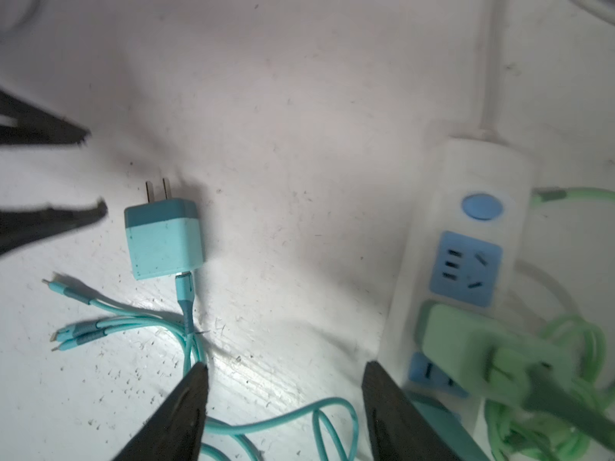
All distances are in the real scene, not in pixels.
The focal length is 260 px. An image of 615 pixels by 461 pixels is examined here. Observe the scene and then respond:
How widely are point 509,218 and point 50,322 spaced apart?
31.6 cm

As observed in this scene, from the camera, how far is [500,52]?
0.188 m

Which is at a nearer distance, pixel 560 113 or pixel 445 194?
pixel 445 194

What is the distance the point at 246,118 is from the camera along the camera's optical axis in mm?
186

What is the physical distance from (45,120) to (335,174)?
0.162 m

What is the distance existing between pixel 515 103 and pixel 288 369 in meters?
0.230

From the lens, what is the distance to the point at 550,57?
0.617 ft

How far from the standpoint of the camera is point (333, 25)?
189 mm

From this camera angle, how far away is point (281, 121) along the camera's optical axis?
7.33 inches

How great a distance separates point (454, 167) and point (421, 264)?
0.056 meters

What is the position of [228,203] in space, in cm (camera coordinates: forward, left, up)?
(18.4, 5.8, 1.9)

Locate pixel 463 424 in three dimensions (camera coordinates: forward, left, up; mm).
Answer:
(153, -85, -101)

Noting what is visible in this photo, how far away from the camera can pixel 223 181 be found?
0.606 feet

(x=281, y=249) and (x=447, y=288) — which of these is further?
(x=281, y=249)

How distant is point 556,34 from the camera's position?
189 millimetres

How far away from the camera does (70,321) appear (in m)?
0.181

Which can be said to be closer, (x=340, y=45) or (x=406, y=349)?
(x=406, y=349)

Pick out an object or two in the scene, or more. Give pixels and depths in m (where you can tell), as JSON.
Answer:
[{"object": "teal cable", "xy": [186, 304]}, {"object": "green plug", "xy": [479, 350], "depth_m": 0.109}, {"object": "white power strip", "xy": [479, 176], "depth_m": 0.157}]
